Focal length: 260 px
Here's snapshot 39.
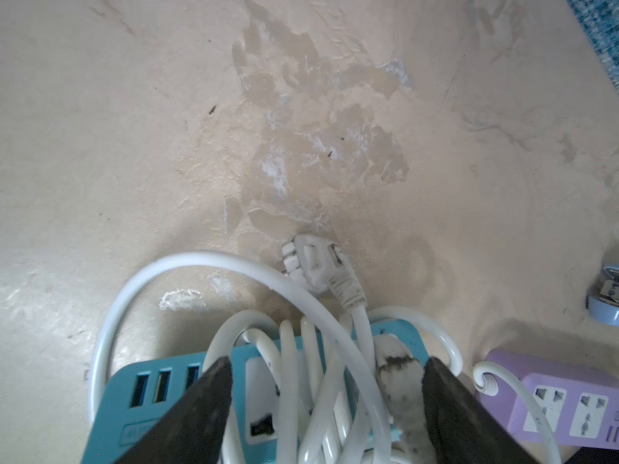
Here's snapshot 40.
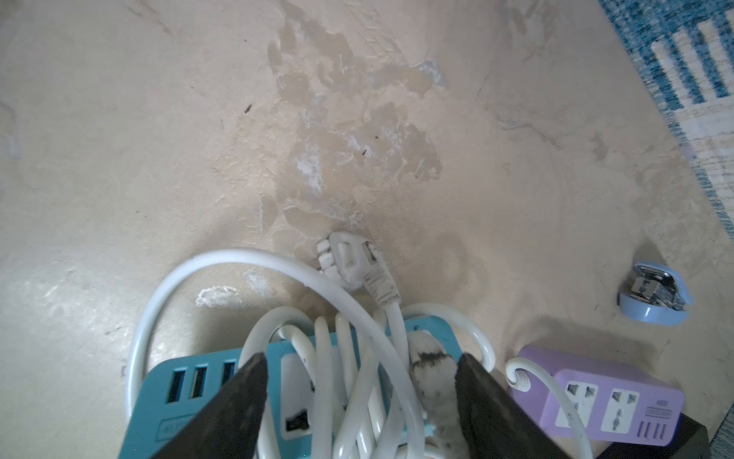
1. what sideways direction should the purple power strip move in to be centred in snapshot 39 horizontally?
Left
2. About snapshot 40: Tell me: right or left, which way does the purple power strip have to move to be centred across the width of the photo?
Left
